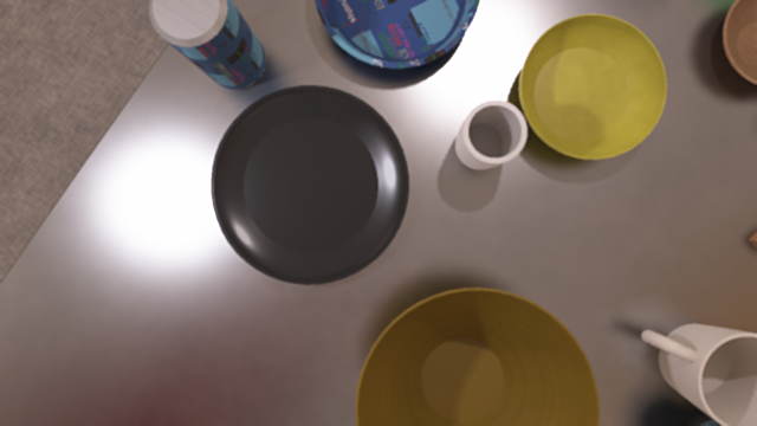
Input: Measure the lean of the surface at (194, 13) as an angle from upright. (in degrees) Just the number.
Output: 90
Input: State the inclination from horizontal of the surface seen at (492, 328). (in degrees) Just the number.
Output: 56
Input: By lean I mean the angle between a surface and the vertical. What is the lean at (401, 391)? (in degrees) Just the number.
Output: 34
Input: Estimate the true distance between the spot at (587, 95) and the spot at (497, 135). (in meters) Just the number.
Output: 0.084
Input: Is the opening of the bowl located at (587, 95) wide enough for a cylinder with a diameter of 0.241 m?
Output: no
